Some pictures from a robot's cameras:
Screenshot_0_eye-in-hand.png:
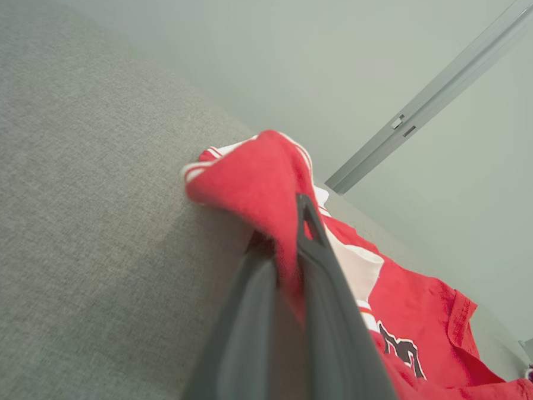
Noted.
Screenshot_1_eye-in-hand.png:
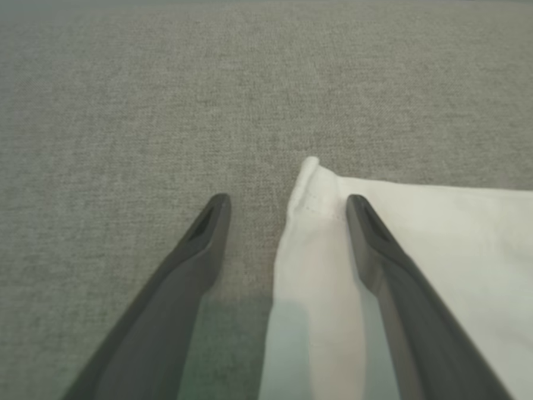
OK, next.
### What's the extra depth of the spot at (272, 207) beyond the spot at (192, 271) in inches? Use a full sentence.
Compared with the spot at (192, 271), the spot at (272, 207) is farther from the lens by 0.8 in.

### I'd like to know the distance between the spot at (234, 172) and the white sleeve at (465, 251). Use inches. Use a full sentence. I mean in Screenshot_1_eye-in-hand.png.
In the real scene, the spot at (234, 172) and the white sleeve at (465, 251) are separated by 3.2 in, point to point.

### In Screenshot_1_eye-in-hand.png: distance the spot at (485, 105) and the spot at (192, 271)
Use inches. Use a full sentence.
The direct distance between the spot at (485, 105) and the spot at (192, 271) works out to 5.1 in.

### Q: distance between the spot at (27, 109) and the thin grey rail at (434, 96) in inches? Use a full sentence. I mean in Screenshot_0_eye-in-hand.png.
The estimated distance from the thin grey rail at (434, 96) to the spot at (27, 109) is 25.6 in.

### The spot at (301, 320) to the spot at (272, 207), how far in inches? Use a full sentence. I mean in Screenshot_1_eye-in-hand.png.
The distance of the spot at (301, 320) from the spot at (272, 207) is about 1.4 in.

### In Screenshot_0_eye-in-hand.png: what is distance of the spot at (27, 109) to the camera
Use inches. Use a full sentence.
The estimated depth of the spot at (27, 109) from the camera is 7.7 in.

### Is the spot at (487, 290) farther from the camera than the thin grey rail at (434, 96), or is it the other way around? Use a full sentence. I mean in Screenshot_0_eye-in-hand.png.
Of the spot at (487, 290) and the thin grey rail at (434, 96), the one with the larger depth is the spot at (487, 290).

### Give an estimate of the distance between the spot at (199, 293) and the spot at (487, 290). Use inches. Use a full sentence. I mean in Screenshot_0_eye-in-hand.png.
The actual distance between the spot at (199, 293) and the spot at (487, 290) is close to 40.7 in.

